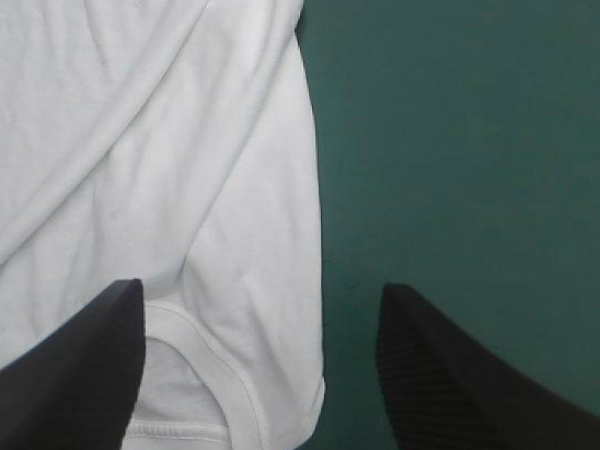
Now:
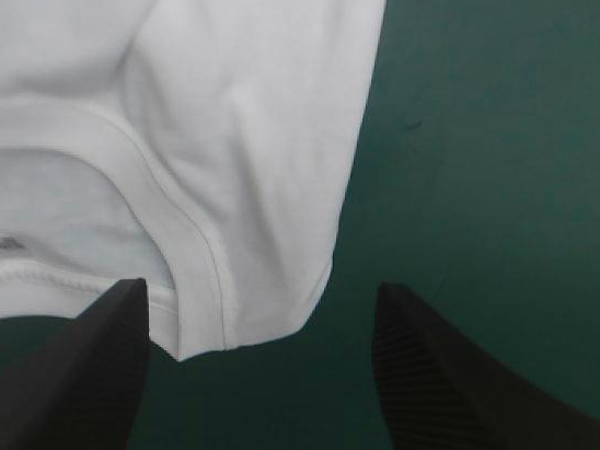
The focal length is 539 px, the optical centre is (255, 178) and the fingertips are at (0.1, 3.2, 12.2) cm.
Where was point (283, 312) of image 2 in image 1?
[297, 421]
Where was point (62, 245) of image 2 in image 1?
[151, 400]
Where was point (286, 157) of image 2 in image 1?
[280, 312]
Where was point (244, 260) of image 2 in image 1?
[268, 391]
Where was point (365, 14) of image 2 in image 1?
[309, 224]
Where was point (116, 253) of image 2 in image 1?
[187, 403]
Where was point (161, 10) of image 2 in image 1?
[199, 238]
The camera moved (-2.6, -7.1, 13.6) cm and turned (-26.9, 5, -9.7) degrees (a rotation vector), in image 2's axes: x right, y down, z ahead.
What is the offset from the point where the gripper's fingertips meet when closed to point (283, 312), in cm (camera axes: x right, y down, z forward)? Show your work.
In image 1: (297, 421)
Lens distortion: small
Corrected for the turn = (297, 421) rotated by (26.9, -5, 9.7) degrees = (230, 153)
Parallax in y = 153 - 312 = -159 px
Pixels from centre = 153 - 178 = -25 px
Depth = (focal length · move down - pixels from centre · move ahead) / parallax = (539 · (-7.1) - (-25) · 13.6) / (-159) = (-3826.9 - (-340)) / (-159) = -3486.9 / (-159) = 21.9 cm
Right of the camera = (x - centre x) · depth / focal length = (283 - 255) · 21.9 / 539 = 1.1 cm
Down from the camera = (y - centre y) · depth / focal length = (312 - 178) · 21.9 / 539 = 5.4 cm
From the fingertips = (right, down, depth) - fingertips = (1.1, 5.4, 21.9) - (0.1, 3.2, 12.2) = (1.0, 2.2, 9.7) cm
Would the fingertips close on that exact spot? no
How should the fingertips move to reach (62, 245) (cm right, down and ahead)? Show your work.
In image 1: (151, 400)
Lens distortion: small
Corrected for the turn = (151, 400) rotated by (26.9, -5, 9.7) degrees = (96, 115)
Parallax in y = 115 - 245 = -130 px
Pixels from centre = 115 - 178 = -63 px
Depth = (focal length · move down - pixels from centre · move ahead) / parallax = (539 · (-7.1) - (-63) · 13.6) / (-130) = (-3826.9 - (-856.8)) / (-130) = -2970.1 / (-130) = 22.8 cm
Right of the camera = (x - centre x) · depth / focal length = (62 - 255) · 22.8 / 539 = -8.2 cm
Down from the camera = (y - centre y) · depth / focal length = (245 - 178) · 22.8 / 539 = 2.8 cm
From the fingertips = (right, down, depth) - fingertips = (-8.2, 2.8, 22.8) - (0.1, 3.2, 12.2) = (-8.3, -0.4, 10.6) cm
Would the fingertips close on that exact spot? no
